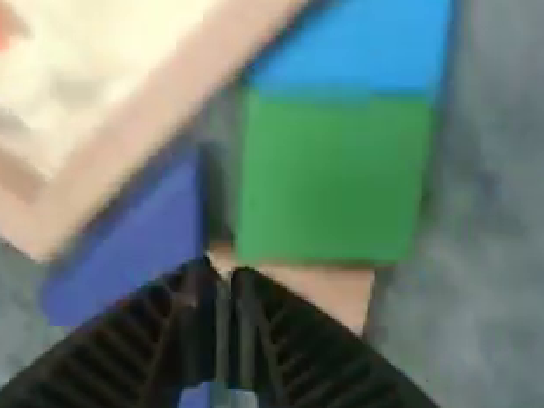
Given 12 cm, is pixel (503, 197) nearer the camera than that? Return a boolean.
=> False
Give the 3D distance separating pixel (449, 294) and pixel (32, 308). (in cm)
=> Approximately 9.0 cm.
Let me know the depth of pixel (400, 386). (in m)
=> The camera is 0.099 m from pixel (400, 386).
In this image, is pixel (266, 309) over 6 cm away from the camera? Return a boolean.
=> True
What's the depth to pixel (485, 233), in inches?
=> Estimated at 6.5 in.
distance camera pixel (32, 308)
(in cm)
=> 17.1 cm, roughly.
